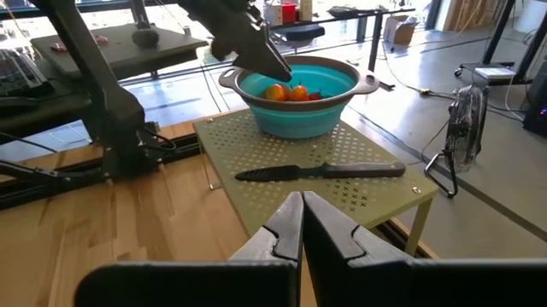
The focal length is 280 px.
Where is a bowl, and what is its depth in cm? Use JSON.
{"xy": [291, 119], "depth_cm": 37.8}
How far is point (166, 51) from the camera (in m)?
0.919
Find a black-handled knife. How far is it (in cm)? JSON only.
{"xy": [285, 173], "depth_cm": 35.4}
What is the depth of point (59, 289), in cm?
39.9
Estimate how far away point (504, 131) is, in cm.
228.0
